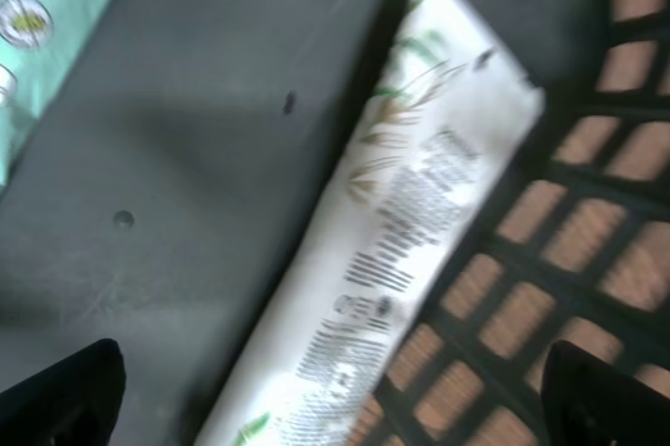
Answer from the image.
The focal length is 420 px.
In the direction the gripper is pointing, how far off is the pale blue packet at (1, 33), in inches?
2.0 in more.
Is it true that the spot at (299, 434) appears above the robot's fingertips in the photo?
No.
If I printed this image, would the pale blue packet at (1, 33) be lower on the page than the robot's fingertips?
No.
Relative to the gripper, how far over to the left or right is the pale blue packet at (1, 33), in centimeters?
8.7 cm to the left, roughly.
